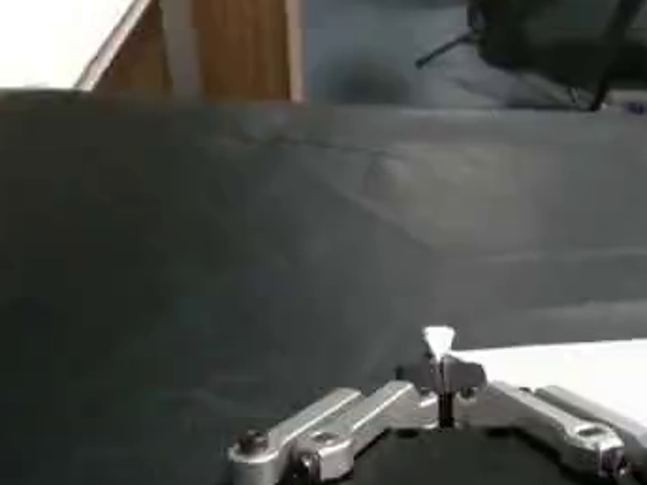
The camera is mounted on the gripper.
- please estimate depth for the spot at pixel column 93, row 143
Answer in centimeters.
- Roughly 35.4 centimeters.
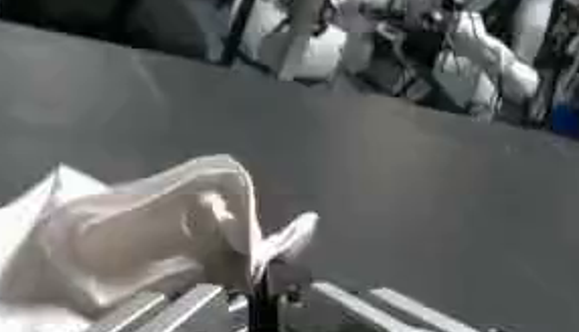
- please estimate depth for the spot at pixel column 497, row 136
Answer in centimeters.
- Roughly 75.6 centimeters.
